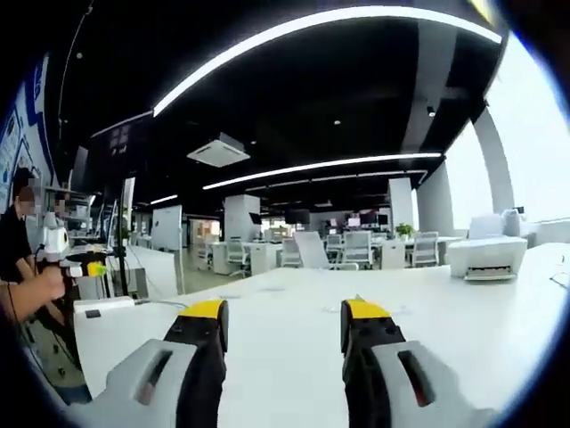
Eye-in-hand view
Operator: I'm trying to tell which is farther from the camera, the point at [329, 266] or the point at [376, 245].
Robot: The point at [376, 245]
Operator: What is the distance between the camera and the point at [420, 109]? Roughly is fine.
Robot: 7 feet
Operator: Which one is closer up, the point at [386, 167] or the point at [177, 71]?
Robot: The point at [177, 71]
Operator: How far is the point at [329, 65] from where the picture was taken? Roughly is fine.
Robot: 5 feet
